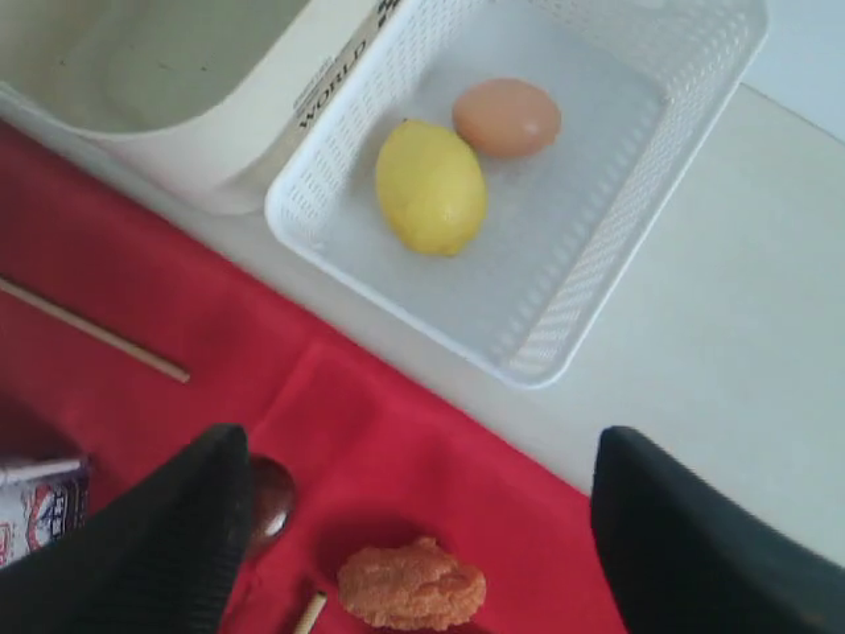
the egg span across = 0.057 m
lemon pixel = (431, 185)
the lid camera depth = not in the image
